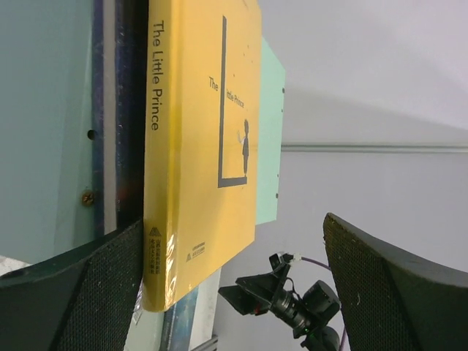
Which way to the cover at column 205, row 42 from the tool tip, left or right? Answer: Aligning the TCP with the cover at column 205, row 42 requires a shift to the left.
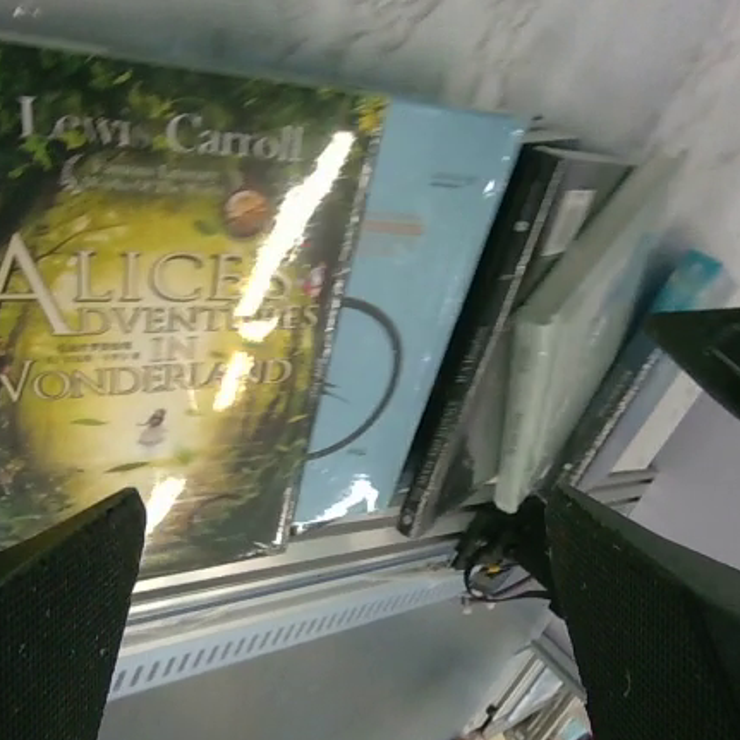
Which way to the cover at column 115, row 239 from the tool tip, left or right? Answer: Aligning the TCP with the cover at column 115, row 239 requires a shift to the left.
